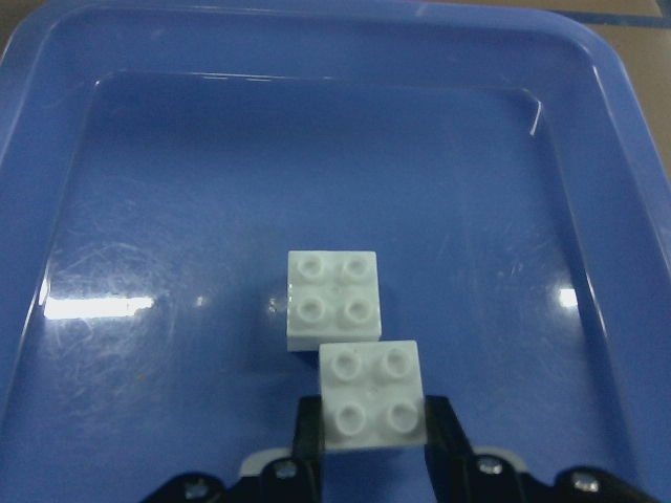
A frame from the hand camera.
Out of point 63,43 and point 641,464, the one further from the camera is point 63,43.
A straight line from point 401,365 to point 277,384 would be 49 mm long.
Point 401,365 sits 149 mm from the camera.
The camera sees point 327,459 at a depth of 117 mm.
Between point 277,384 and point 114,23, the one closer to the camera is point 277,384.
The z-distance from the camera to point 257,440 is 163 mm.
